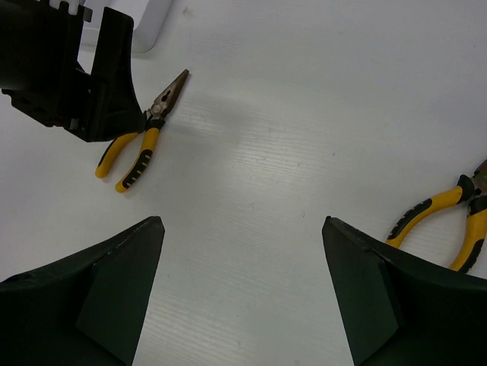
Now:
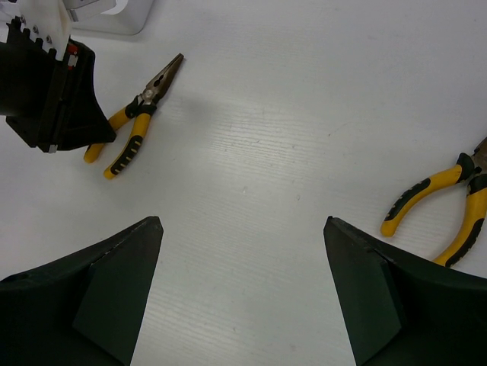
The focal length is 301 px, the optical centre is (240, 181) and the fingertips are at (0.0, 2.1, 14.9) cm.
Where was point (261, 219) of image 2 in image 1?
[267, 236]
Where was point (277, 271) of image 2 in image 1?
[283, 287]
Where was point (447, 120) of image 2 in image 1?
[448, 142]
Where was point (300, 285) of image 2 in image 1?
[305, 301]
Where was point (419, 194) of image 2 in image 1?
[421, 214]
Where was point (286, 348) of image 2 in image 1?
[291, 363]
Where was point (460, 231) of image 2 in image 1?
[461, 251]
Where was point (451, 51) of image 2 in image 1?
[452, 75]
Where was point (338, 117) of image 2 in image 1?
[342, 136]
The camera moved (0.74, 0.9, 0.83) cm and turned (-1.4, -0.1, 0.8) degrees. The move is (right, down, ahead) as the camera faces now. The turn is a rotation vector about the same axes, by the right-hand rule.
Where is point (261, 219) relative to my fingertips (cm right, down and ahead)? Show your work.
Match in image 1: (267, 236)
Lens distortion: small
Corrected for the turn = (267, 236) rotated by (1.4, 0.1, -0.8) degrees = (268, 228)
Parallax in y = 228 - 219 = 9 px, too small to triangulate
Estimated depth ≈ 28.5 cm
Right of the camera = (x - centre x) × depth / focal length = (261 - 240) × 28.5 / 301 = 2.0 cm
Down from the camera = (y - centre y) × depth / focal length = (219 - 181) × 28.5 / 301 = 3.6 cm
From the fingertips = (right, down, depth) - fingertips = (2.0, 3.6, 28.5) - (0.0, 2.1, 14.9) = (2.0, 1.5, 13.6) cm
If I closed now, would that point be between the fingertips? no
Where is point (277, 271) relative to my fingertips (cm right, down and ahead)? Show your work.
Match in image 1: (283, 287)
Lens distortion: small
Corrected for the turn = (283, 287) rotated by (1.4, 0.1, -0.8) degrees = (285, 278)
Parallax in x = 285 - 277 = 8 px, too small to triangulate
Estimated depth ≈ 27.1 cm
Right of the camera = (x - centre x) × depth / focal length = (277 - 240) × 27.1 / 301 = 3.3 cm
Down from the camera = (y - centre y) × depth / focal length = (271 - 181) × 27.1 / 301 = 8.1 cm
From the fingertips = (right, down, depth) - fingertips = (3.3, 8.1, 27.1) - (0.0, 2.1, 14.9) = (3.3, 6.0, 12.2) cm
If I closed now, would that point be between the fingertips? no
